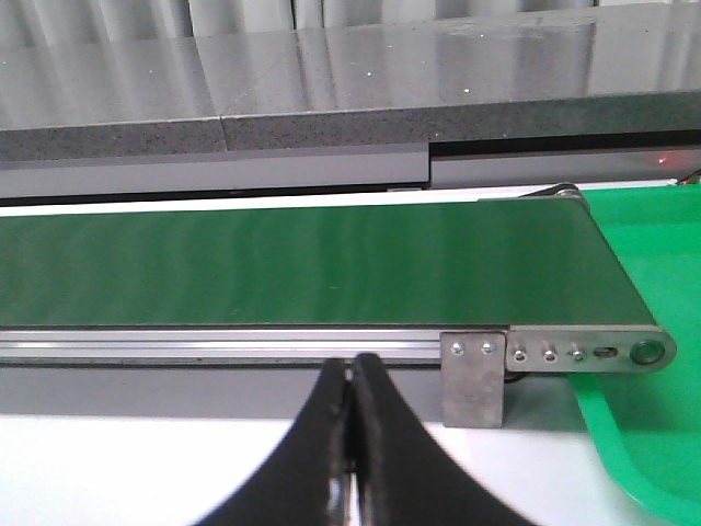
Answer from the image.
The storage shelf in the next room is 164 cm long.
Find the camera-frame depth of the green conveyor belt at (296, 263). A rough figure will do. 35 cm
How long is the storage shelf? The storage shelf is 164 cm long.
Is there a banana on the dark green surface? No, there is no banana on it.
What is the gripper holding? Nothing visible
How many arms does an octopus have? An octopus has eight arms.
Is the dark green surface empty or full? The dark green surface is empty.
